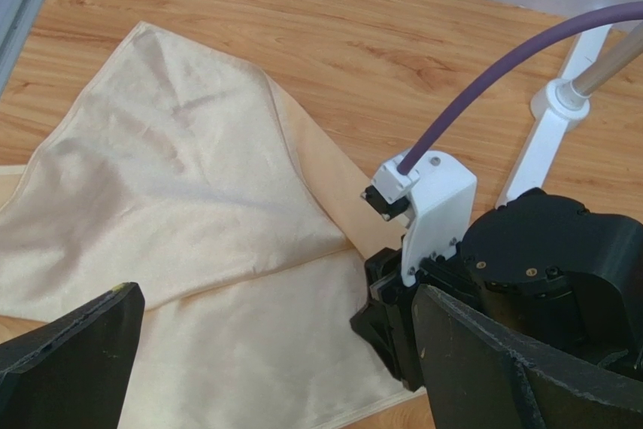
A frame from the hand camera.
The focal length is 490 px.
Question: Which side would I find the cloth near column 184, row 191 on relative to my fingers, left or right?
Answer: The cloth near column 184, row 191? left.

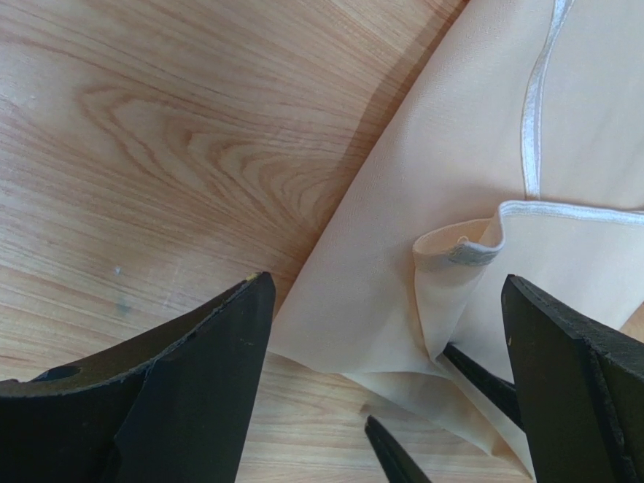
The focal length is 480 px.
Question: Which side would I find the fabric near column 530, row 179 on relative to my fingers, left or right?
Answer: The fabric near column 530, row 179? right.

